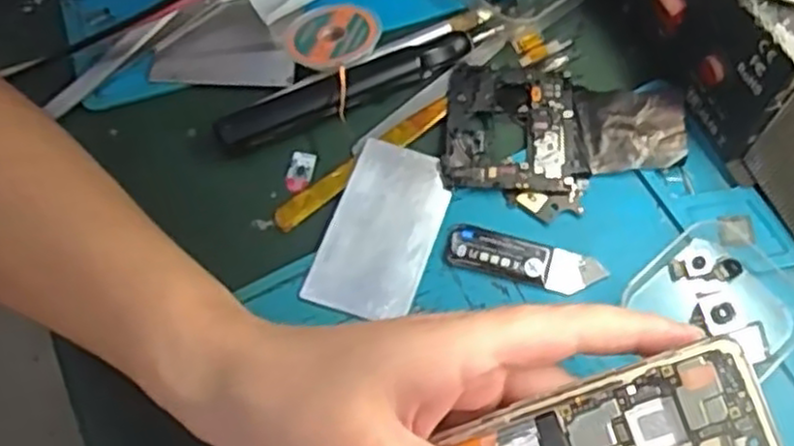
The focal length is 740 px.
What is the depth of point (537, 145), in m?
0.341
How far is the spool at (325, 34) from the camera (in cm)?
35.2
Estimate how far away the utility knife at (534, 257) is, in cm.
31.9
